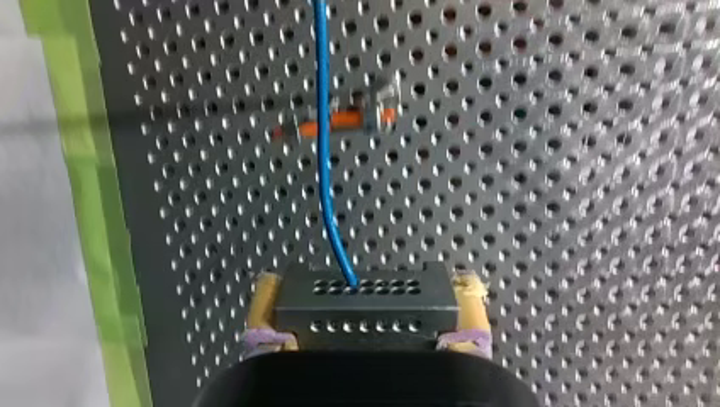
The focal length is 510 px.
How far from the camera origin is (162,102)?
336mm

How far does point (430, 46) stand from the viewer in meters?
0.298

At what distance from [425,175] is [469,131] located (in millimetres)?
38

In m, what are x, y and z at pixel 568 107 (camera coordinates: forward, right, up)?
(0.294, 0.118, 0.063)

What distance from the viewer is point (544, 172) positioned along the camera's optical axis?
0.307 m

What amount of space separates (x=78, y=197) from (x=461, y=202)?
26.9 centimetres

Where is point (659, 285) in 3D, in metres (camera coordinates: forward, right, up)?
(0.315, 0.182, -0.042)

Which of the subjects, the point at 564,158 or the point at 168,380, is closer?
the point at 564,158

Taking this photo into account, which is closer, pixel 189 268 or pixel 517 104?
pixel 517 104

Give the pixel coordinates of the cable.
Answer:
[325,153]

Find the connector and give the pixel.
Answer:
(365, 294)

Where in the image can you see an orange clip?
(340, 124)

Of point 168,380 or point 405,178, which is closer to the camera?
point 405,178

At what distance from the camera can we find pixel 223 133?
33.5 cm

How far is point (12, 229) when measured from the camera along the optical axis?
387 mm

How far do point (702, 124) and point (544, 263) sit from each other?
0.116m

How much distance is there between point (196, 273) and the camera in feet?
1.209

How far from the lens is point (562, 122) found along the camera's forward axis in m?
0.297

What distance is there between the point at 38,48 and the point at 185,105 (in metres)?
0.107

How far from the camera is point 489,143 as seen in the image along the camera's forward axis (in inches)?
12.12
